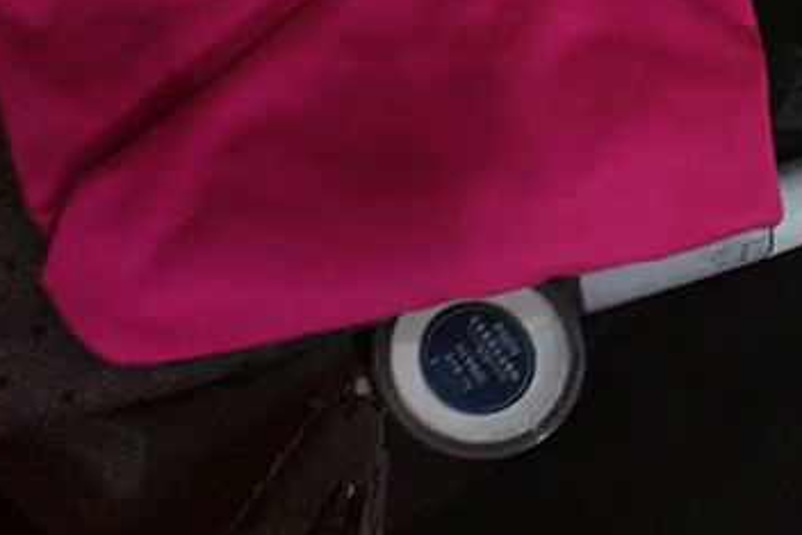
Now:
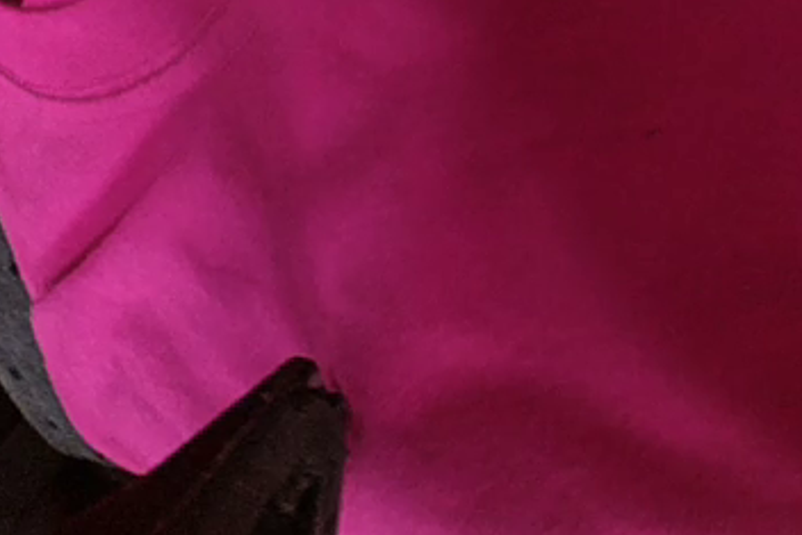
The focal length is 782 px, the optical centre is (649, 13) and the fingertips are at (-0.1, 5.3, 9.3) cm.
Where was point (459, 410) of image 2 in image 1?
[573, 55]
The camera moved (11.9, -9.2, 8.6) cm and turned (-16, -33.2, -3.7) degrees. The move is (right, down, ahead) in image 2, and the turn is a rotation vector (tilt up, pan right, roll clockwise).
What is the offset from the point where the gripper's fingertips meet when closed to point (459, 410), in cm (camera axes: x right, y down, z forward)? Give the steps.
In image 1: (573, 55)
Lens distortion: large, but it mostly cancels out here
With the camera's turn undone = (573, 55) rotated by (16, 33.2, 3.7) degrees = (1072, -171)
Shift in x = 1072 - 459 = 613 px
Pixels from centre = 1072 - 649 = 423 px
Depth = (focal length * move right - pixels from centre * move ahead) / shift = (782 * 11.9 - 423 * 8.6) / 613 = (9305.8 - 3637.8) / 613 = 5668 / 613 = 9.2 cm
Right of the camera ≈ -2.5 cm
Down from the camera ≈ 5.3 cm
Offset = (right, down, depth) - fingertips = (-2.5, 5.3, 9.2) - (-0.1, 5.3, 9.3) = (-2.4, 0.0, -0.1) cm
Between the fingers? maybe
